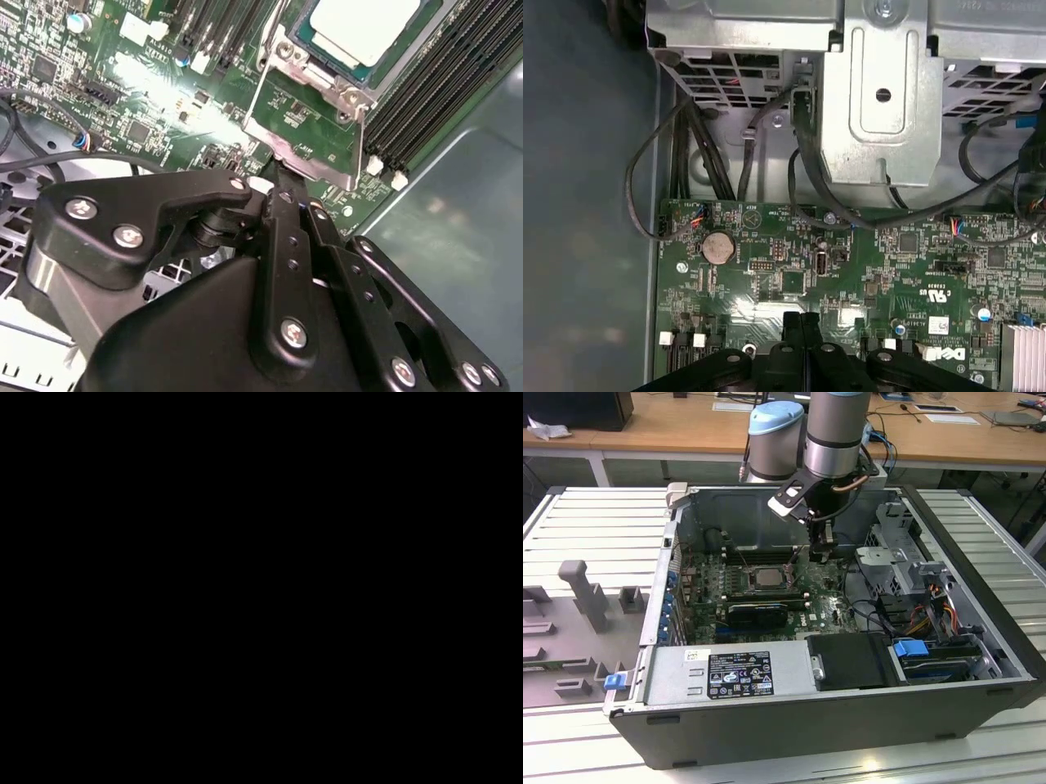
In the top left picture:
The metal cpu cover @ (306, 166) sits one hundred fifty-nine millimetres from the camera.
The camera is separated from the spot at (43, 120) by two hundred five millimetres.
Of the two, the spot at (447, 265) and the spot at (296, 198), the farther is the spot at (447, 265).
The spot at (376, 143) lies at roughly one hundred ninety-seven millimetres from the camera.
